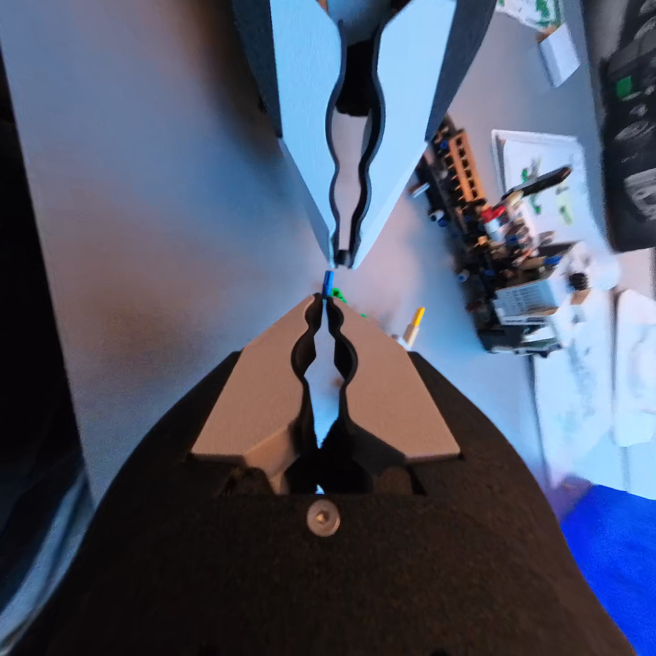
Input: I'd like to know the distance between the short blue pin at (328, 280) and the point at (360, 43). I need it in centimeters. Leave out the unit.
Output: 10.2
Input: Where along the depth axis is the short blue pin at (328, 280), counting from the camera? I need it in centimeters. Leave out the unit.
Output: 15.5
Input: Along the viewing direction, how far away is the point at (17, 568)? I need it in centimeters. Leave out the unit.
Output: 16.9
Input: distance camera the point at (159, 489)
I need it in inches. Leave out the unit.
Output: 2.3
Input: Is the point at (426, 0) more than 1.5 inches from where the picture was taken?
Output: Yes
